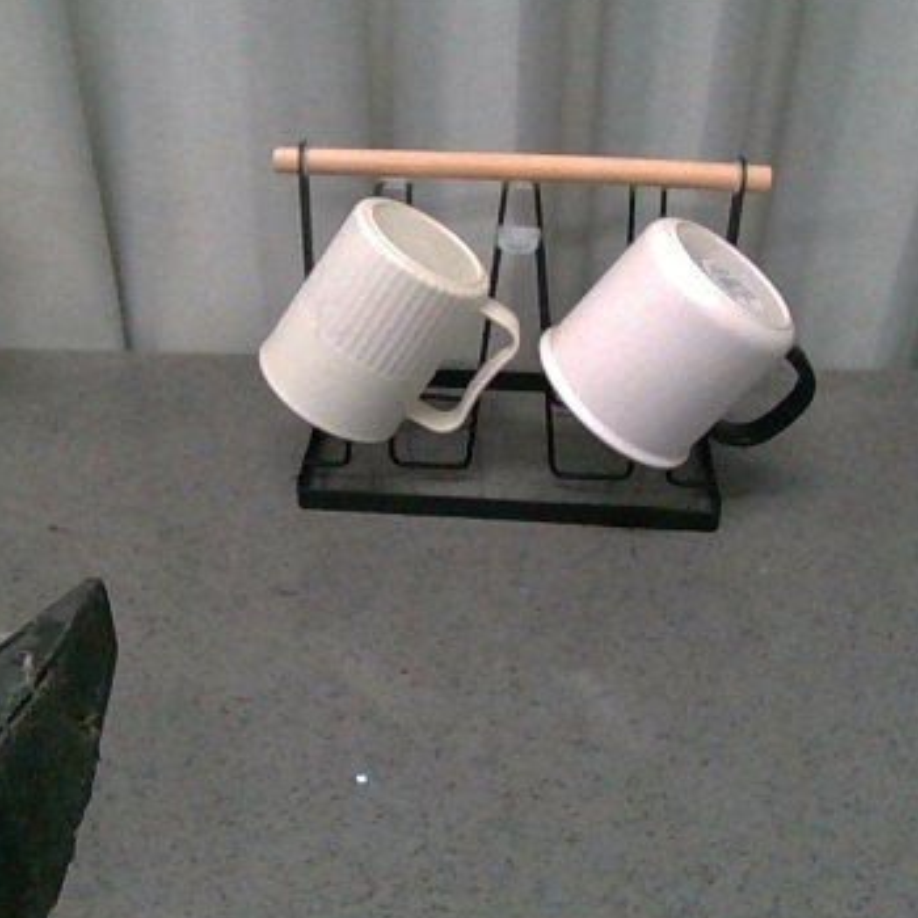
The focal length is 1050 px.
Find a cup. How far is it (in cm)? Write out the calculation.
Location: (392, 300)
Endpoints: (331, 434), (461, 240)
Apparent span = sqrt((461 - 331)^2 + (434 - 240)^2) = 234 px
Real span: about 11.5 cm
Depth = focal length * real span / apparent span = 1050 * 11.5 / 234 = 51.6 cm
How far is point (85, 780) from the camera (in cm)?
9.1
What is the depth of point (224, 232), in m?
0.666
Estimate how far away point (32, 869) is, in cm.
8.3
